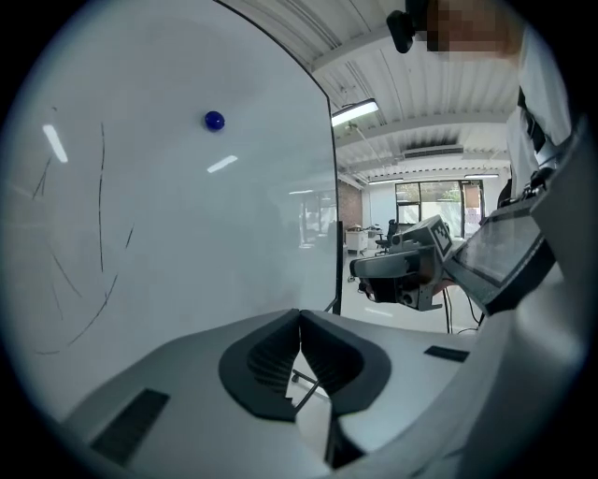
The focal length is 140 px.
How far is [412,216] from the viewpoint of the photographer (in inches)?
197.16

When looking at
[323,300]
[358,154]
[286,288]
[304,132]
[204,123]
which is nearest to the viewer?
[204,123]

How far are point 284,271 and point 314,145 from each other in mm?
382

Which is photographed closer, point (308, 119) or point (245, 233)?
point (245, 233)

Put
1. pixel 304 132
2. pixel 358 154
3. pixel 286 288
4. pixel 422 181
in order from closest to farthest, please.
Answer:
pixel 286 288
pixel 304 132
pixel 358 154
pixel 422 181

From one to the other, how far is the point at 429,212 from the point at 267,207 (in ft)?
23.52

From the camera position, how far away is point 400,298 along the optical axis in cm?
19.3

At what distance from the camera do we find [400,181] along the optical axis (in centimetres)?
476.5

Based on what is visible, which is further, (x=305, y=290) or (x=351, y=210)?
(x=351, y=210)

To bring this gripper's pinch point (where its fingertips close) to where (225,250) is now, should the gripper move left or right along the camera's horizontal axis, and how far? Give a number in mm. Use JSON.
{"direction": "left", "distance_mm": 119}

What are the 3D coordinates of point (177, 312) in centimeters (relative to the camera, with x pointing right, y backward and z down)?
(-15.7, -13.5, 9.6)

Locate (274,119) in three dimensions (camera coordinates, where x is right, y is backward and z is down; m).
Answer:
(-0.056, -0.257, -0.263)

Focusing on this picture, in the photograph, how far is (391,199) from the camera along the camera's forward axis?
507.1 cm

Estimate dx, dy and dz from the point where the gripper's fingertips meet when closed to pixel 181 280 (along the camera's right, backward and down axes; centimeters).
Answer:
(-15.8, -3.5, 0.1)

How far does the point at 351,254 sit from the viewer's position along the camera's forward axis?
5285 mm

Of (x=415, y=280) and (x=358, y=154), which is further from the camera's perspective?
(x=358, y=154)

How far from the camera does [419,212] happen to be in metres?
4.83

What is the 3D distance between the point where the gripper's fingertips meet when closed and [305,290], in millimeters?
277

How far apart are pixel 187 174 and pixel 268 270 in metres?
0.21

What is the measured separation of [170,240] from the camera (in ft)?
0.44

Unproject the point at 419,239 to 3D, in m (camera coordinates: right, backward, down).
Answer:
(0.198, -0.193, 0.004)

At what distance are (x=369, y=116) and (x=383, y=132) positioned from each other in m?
0.51

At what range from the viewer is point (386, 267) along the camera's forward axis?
0.565 feet

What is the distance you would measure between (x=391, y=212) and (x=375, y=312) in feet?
14.67

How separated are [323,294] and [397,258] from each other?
0.34 meters

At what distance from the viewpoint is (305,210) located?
1.188 feet

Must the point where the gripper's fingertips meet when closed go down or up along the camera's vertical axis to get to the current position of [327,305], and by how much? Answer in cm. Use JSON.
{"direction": "down", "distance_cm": 20.2}
